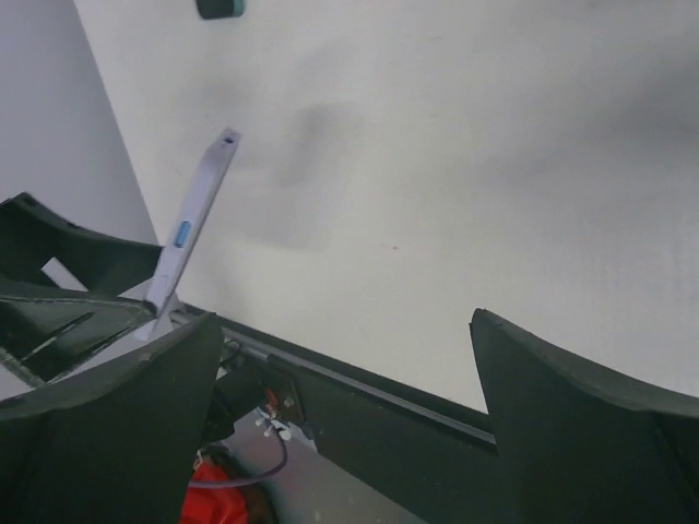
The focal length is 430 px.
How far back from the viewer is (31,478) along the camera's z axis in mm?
61

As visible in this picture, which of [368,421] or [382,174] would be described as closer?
[382,174]

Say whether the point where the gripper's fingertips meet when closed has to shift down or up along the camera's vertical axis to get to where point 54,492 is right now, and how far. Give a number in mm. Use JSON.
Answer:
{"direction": "down", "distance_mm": 17}

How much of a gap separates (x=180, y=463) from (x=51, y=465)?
5.1cm

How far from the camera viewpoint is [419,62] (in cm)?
25.8

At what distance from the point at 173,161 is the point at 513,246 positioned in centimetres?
46.7

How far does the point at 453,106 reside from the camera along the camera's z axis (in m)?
0.25

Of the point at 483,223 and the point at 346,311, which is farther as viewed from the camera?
the point at 346,311

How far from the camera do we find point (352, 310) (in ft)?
1.30

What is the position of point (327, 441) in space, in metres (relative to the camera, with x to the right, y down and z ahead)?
(-0.029, 0.213, 0.521)

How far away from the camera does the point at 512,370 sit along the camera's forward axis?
0.11 m

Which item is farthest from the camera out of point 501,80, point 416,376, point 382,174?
point 416,376

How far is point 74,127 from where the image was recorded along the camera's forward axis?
678 millimetres

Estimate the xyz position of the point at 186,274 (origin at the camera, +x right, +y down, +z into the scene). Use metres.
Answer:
(-0.265, 0.011, 0.685)

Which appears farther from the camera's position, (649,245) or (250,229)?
(250,229)

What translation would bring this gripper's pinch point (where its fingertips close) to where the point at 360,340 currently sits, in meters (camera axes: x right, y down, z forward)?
(0.011, 0.051, 0.255)

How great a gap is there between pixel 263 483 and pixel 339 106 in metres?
0.70

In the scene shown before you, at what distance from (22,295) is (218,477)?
620mm

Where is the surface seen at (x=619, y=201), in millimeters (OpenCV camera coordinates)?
(133, -33, 209)

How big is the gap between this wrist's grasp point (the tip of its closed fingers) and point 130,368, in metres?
0.07

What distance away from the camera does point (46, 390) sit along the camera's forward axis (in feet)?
0.26

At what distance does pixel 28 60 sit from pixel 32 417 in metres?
0.79

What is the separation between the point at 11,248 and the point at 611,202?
1.252 ft

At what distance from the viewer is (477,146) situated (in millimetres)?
252

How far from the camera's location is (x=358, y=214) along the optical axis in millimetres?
344

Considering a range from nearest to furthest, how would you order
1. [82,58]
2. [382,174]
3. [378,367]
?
[382,174] → [378,367] → [82,58]

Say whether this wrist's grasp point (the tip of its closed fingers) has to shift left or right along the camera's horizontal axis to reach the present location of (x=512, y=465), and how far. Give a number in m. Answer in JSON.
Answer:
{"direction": "right", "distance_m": 0.044}
